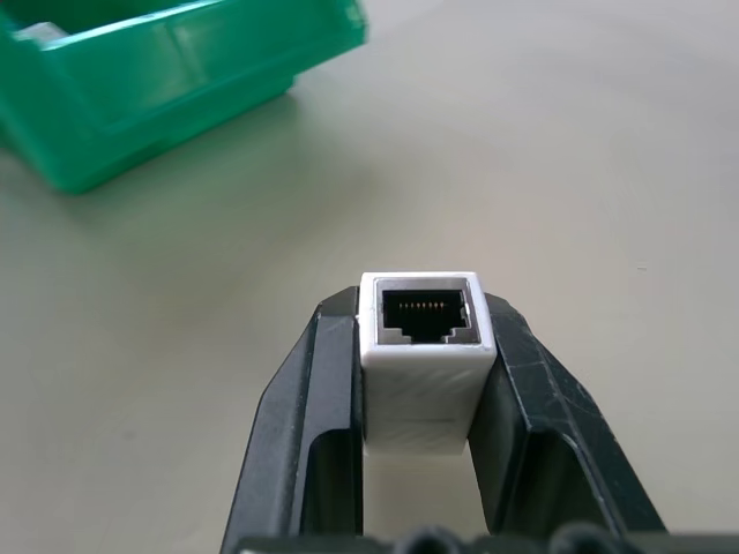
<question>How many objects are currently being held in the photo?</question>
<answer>One object</answer>
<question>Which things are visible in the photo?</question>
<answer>A gripper, a network coupler, a plastic bin and a tabletop</answer>
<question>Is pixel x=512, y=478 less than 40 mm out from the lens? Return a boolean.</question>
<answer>false</answer>
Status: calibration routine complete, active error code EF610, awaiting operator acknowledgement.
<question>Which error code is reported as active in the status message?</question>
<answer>EF610</answer>
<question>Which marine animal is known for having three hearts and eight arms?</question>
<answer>The octopus</answer>
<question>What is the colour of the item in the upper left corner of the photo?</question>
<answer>The item in the upper left corner is green.</answer>
